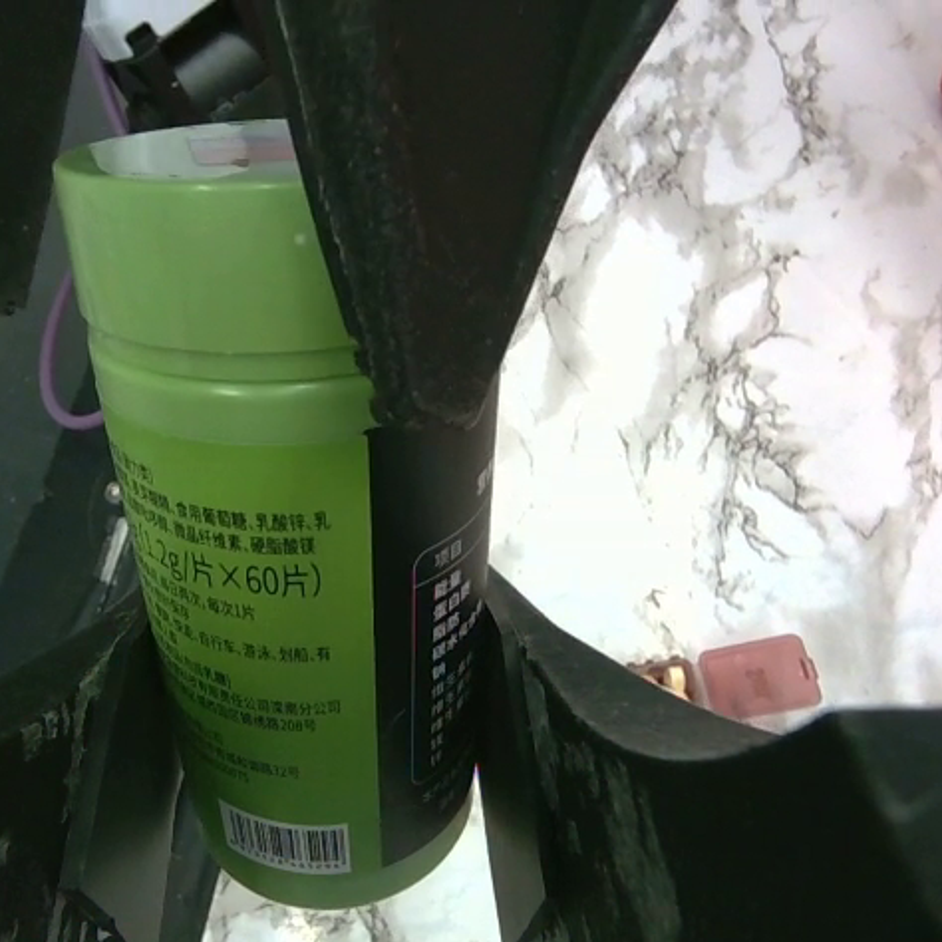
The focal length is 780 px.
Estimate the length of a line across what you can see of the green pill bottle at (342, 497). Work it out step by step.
Actual size ≈ 4.4 cm
Edges: (136, 544), (491, 465)
Size in pixels = √((491 - 136)² + (544 - 465)²) = 364 px
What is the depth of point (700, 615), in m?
0.34
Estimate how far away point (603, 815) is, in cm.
6.4
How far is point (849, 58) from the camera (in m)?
0.45
